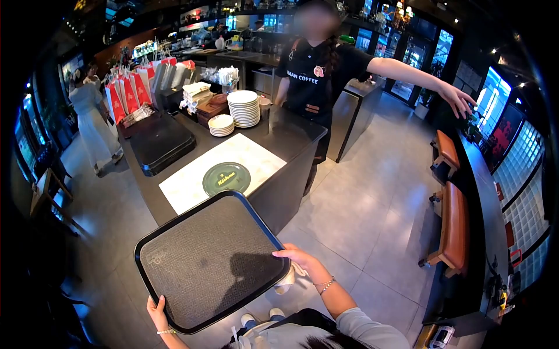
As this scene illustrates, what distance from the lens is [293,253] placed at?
42.4 centimetres

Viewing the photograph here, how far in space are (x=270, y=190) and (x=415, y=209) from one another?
2.083 m

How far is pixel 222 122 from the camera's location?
786 mm

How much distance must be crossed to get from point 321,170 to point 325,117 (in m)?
1.225

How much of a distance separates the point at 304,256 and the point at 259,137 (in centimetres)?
59.6

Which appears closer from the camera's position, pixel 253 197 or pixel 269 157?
pixel 253 197

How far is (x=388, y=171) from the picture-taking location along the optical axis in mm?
2222

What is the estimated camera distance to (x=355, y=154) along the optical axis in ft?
7.704

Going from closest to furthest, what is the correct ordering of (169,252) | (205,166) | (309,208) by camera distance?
(169,252) → (205,166) → (309,208)

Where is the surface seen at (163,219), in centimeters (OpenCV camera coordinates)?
(-41.7, 13.9, 50.6)

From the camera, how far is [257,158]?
2.379ft

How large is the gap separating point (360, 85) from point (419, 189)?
1.703 m

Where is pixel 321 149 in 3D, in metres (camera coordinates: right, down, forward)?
(0.241, -0.195, 1.130)

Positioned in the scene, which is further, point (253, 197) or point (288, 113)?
point (288, 113)

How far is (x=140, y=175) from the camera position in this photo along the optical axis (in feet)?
1.950

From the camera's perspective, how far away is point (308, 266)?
42.8 centimetres

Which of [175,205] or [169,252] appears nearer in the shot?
[169,252]

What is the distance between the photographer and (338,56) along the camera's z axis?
2.092 ft

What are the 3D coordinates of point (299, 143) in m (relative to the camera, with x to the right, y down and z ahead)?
(0.075, -0.171, 0.825)

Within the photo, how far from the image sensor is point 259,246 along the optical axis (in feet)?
1.458

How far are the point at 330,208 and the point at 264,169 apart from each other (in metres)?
1.188

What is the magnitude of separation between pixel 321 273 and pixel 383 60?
73.9cm

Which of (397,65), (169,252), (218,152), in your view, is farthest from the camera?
(218,152)
